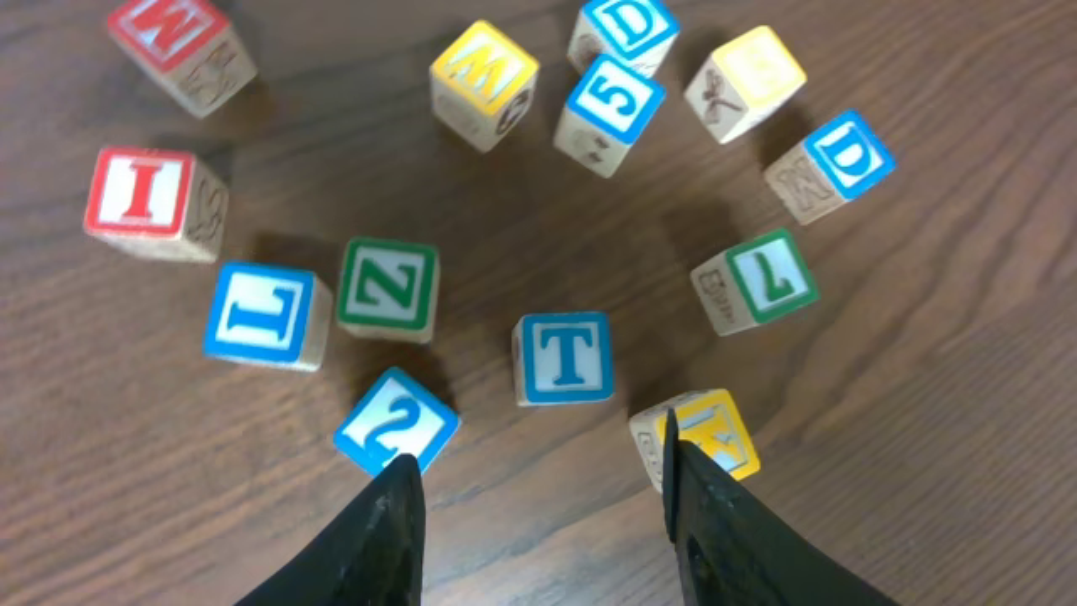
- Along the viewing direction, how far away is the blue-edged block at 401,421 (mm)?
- 172 mm
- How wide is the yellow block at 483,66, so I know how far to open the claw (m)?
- 0.030 m
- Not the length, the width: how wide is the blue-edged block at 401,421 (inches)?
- 1.1 in
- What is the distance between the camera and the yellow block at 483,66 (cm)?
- 20.3 cm
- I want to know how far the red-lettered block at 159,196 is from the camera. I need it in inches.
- 7.0 in
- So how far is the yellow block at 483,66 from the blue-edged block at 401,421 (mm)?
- 131 mm
